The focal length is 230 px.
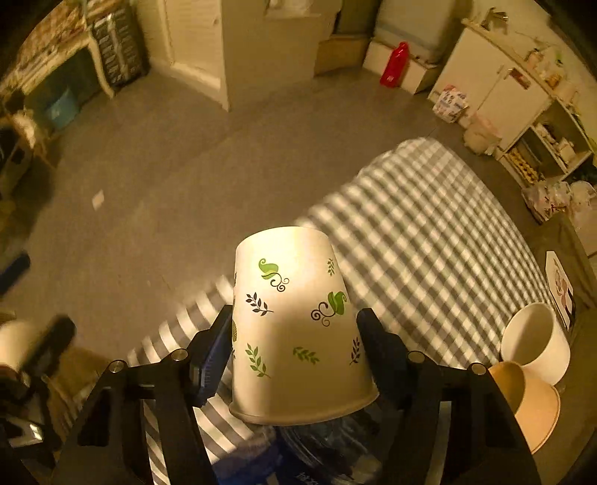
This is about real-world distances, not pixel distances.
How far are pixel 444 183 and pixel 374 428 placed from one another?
0.241 metres

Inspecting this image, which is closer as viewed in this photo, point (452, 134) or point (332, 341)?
point (332, 341)

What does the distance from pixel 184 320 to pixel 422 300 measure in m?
0.174

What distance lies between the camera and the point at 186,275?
0.653 meters

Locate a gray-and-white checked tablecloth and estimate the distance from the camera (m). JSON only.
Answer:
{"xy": [428, 238], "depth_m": 0.179}

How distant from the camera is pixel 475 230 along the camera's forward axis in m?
0.193

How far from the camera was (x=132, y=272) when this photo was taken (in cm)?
63.0

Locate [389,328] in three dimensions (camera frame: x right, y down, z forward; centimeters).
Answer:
(6.4, 5.5, 14.7)

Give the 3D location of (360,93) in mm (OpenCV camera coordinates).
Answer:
(372, -951, 1121)

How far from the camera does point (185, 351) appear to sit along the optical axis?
73mm

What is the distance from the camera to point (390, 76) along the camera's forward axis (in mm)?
1160

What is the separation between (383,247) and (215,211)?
0.677 meters

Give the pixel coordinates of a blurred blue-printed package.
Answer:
(317, 455)

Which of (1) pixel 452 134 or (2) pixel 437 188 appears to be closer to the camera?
(2) pixel 437 188

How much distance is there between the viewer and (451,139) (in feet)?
3.587

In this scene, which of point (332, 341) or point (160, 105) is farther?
point (160, 105)

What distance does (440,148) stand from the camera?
0.234 meters

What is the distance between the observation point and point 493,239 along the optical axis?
0.193 m

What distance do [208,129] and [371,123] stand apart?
0.797 m
